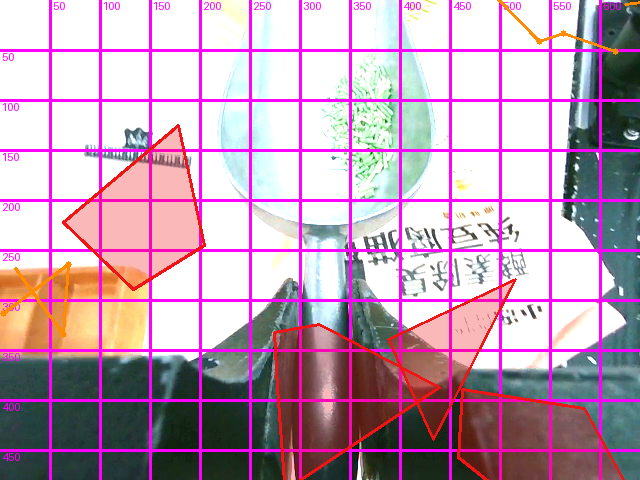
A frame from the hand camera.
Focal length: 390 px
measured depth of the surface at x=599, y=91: 41.5 centimeters
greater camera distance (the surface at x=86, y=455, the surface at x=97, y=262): The surface at x=97, y=262
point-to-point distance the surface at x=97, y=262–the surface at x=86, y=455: 45.8 centimeters
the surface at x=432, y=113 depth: 14.8 centimeters
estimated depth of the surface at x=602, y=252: 36.3 centimeters
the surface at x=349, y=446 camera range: 10.3 centimeters
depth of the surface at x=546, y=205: 32.0 centimeters
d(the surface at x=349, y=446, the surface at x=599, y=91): 47.6 centimeters
